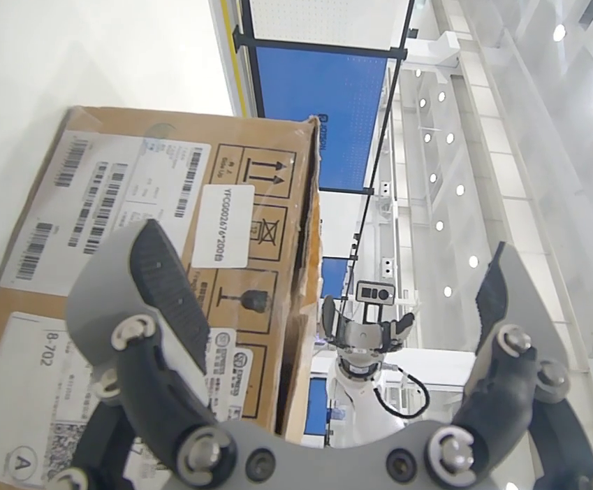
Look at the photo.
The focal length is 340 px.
(1) Please identify which of the surface at 19,42 and the surface at 107,371 is nearest the camera.
Solution: the surface at 107,371
(2) How far are the surface at 107,371 and the surface at 589,69 from each other? In centimetres, please.
Solution: 649.4 centimetres
(3) How distant is the surface at 19,42 from the surface at 232,364? In centimetres, please.
Solution: 20.8 centimetres
(4) Which has the larger distance to the camera, the surface at 232,364 or the surface at 589,69?
Solution: the surface at 589,69
(5) Is it the surface at 426,6 or the surface at 506,33 that's closer to the camera?
Solution: the surface at 506,33
(6) How far does the camera sit from the surface at 279,452? In centimetres, please.
Solution: 6.3 centimetres
(7) For the log: distance between the surface at 506,33 and the surface at 426,6? In centimetres, please.
Solution: 217.4 centimetres
